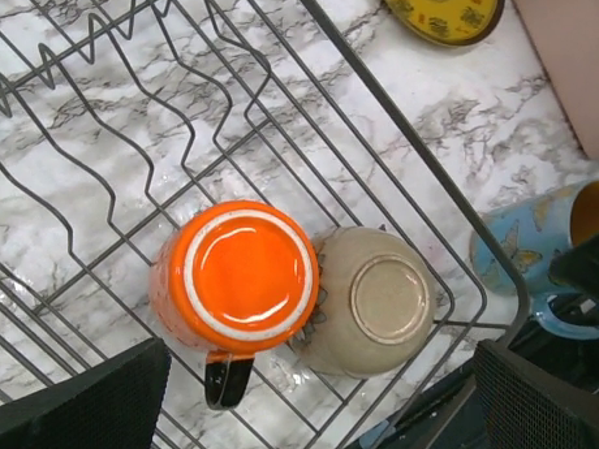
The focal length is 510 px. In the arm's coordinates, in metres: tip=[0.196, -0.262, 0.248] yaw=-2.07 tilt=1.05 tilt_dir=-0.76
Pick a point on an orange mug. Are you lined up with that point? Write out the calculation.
Orange mug: pixel (236, 276)
Going straight down, the gripper lands at: (228, 348)
Offset right in the picture ≈ 0.003 m
Offset up in the picture ≈ 0.037 m
Picture right, in the arm's axes = (cos(yaw), sin(yaw)) = (cos(-2.07), sin(-2.07)) = (-0.479, -0.878)
Picture up, in the arm's axes = (-sin(yaw), cos(yaw)) = (0.878, -0.479)
Move = offset right × picture right + offset up × picture up = 0.003 × (-0.479, -0.878) + 0.037 × (0.878, -0.479) = (0.031, -0.020) m
Goal = tip + move = (0.196, -0.262) + (0.031, -0.020) = (0.227, -0.282) m
Length of the move = √(0.031² + (-0.020)²) = 0.037 m
Lined up (within 0.02 m)? 0.037 ≥ 0.02, so no
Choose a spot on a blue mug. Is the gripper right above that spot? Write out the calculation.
Blue mug: pixel (537, 228)
Going straight down, the gripper lands at: (228, 348)
Offset right in the picture ≈ 0.238 m
Offset up in the picture ≈ 0.090 m
Picture right, in the arm's axes = (cos(yaw), sin(yaw)) = (cos(-2.07), sin(-2.07)) = (-0.479, -0.878)
Picture up, in the arm's axes = (-sin(yaw), cos(yaw)) = (0.878, -0.479)
Move = offset right × picture right + offset up × picture up = 0.238 × (-0.479, -0.878) + 0.090 × (0.878, -0.479) = (-0.035, -0.252) m
Goal = tip + move = (0.196, -0.262) + (-0.035, -0.252) = (0.161, -0.514) m
Length of the move = √((-0.035)² + (-0.252)²) = 0.254 m
Lined up (within 0.02 m)? 0.254 ≥ 0.02, so no
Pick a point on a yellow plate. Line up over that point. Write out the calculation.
Yellow plate: pixel (449, 5)
Going straight down, the gripper lands at: (228, 348)
Offset right in the picture ≈ 0.219 m
Offset up in the picture ≈ 0.319 m
Picture right, in the arm's axes = (cos(yaw), sin(yaw)) = (cos(-2.07), sin(-2.07)) = (-0.479, -0.878)
Picture up, in the arm's axes = (-sin(yaw), cos(yaw)) = (0.878, -0.479)
Move = offset right × picture right + offset up × picture up = 0.219 × (-0.479, -0.878) + 0.319 × (0.878, -0.479) = (0.175, -0.345) m
Goal = tip + move = (0.196, -0.262) + (0.175, -0.345) = (0.371, -0.607) m
Length of the move = √(0.175² + (-0.345)²) = 0.387 m
Lined up already (within 0.02 m)? 0.387 ≥ 0.02, so no
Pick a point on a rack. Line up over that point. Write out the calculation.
Rack: pixel (102, 103)
Going straight down, the gripper lands at: (228, 348)
Offset right in the picture ≈ -0.070 m
Offset up in the picture ≈ 0.166 m
Picture right, in the arm's axes = (cos(yaw), sin(yaw)) = (cos(-2.07), sin(-2.07)) = (-0.479, -0.878)
Picture up, in the arm's axes = (-sin(yaw), cos(yaw)) = (0.878, -0.479)
Move = offset right × picture right + offset up × picture up = -0.070 × (-0.479, -0.878) + 0.166 × (0.878, -0.479) = (0.179, -0.018) m
Goal = tip + move = (0.196, -0.262) + (0.179, -0.018) = (0.375, -0.280) m
Length of the move = √(0.179² + (-0.018)²) = 0.180 m
Lined up already (within 0.02 m)? 0.180 ≥ 0.02, so no
